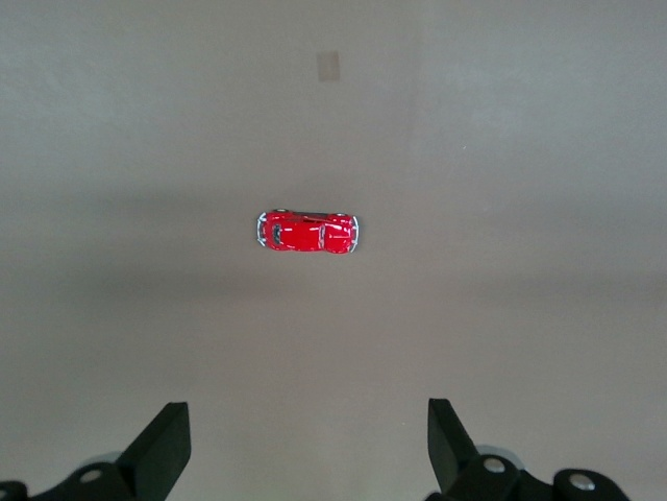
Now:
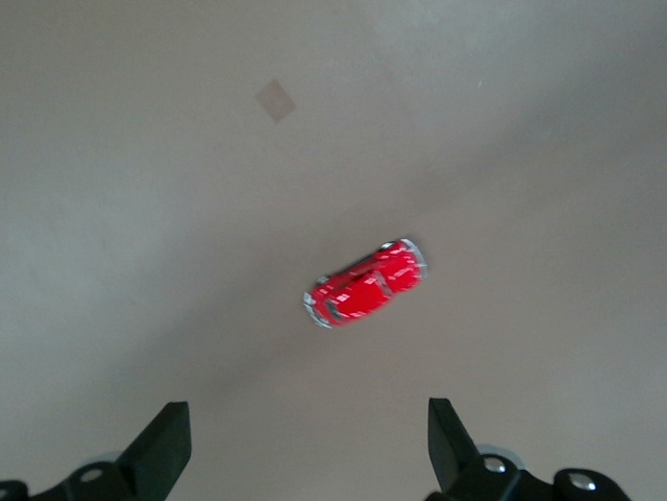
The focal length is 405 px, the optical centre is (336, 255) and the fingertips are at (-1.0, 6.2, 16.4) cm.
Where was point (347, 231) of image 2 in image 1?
[319, 187]
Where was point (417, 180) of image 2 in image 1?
[387, 182]
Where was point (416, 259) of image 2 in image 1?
[353, 235]
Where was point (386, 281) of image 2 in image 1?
[324, 236]
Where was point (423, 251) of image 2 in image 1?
[361, 234]
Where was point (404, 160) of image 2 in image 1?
[387, 163]
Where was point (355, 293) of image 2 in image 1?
[298, 231]
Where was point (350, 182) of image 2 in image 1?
[342, 154]
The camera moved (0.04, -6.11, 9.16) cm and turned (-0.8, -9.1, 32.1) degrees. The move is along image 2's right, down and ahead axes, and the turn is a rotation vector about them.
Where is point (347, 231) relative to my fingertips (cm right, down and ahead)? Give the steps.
In image 1: (319, 187)
Lens distortion: small
Without the rotation = (319, 187) rotated by (0.8, 9.1, -32.1) degrees = (345, 183)
Disparity in y = 183 - 231 = -48 px
Pixels from centre = 183 - 255 = -72 px
Depth = (focal length × move down - pixels from centre × move ahead) / disparity = (405 × (-6.11) - (-72) × 9.16) / (-48) = (-2474.55 - (-659.52)) / (-48) = -1815.03 / (-48) = 37.8 cm
Right of the camera = (x - centre x) × depth / focal length = (347 - 336) × 37.8 / 405 = 1.0 cm
Down from the camera = (y - centre y) × depth / focal length = (231 - 255) × 37.8 / 405 = -2.2 cm
From the fingertips = (right, down, depth) - fingertips = (1.0, -2.2, 37.8) - (-1.0, 6.2, 16.4) = (2.0, -8.4, 21.4) cm
Would the fingertips close on that exact spot? no
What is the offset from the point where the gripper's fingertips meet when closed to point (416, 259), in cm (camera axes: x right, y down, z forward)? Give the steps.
In image 1: (353, 235)
Lens distortion: small
Without the rotation = (353, 235) rotated by (0.8, 9.1, -32.1) degrees = (400, 205)
Disparity in y = 205 - 259 = -54 px
Pixels from centre = 205 - 255 = -50 px
Depth = (focal length × move down - pixels from centre × move ahead) / disparity = (405 × (-6.11) - (-50) × 9.16) / (-54) = (-2474.55 - (-458)) / (-54) = -2016.55 / (-54) = 37.3 cm
Right of the camera = (x - centre x) × depth / focal length = (416 - 336) × 37.3 / 405 = 7.4 cm
Down from the camera = (y - centre y) × depth / focal length = (259 - 255) × 37.3 / 405 = 0.4 cm
From the fingertips = (right, down, depth) - fingertips = (7.4, 0.4, 37.3) - (-1.0, 6.2, 16.4) = (8.4, -5.8, 20.9) cm
Would the fingertips close on that exact spot? no
